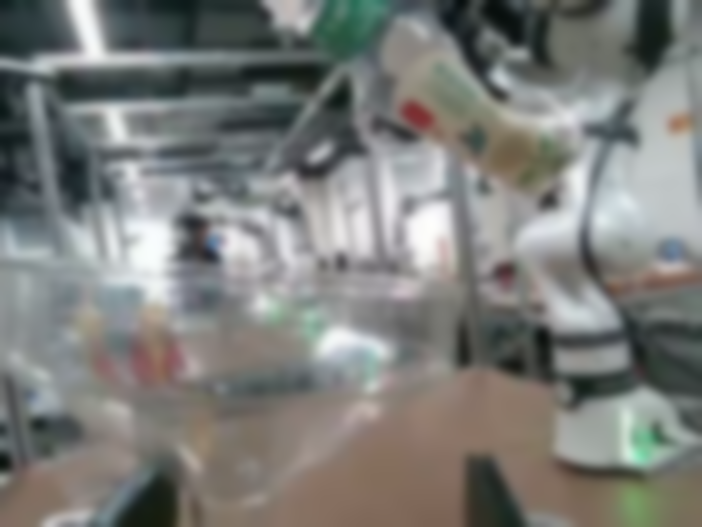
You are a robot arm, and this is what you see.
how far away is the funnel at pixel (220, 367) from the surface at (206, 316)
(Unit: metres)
0.011m
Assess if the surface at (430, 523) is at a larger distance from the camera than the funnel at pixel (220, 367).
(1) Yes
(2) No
(1) Yes
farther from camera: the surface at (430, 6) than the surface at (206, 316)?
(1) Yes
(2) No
(1) Yes
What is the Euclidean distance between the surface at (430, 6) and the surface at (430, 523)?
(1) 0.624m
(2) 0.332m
(1) 0.624m
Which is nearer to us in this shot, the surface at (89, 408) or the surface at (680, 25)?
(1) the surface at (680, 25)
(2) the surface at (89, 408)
(2) the surface at (89, 408)
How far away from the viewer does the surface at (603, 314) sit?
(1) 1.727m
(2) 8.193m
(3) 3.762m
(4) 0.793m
(4) 0.793m
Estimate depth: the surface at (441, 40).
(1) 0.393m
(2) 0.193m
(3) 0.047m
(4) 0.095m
(1) 0.393m
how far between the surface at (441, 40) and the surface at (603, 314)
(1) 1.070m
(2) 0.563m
(2) 0.563m
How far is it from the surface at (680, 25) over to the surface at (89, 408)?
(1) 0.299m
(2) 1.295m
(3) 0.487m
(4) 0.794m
(4) 0.794m
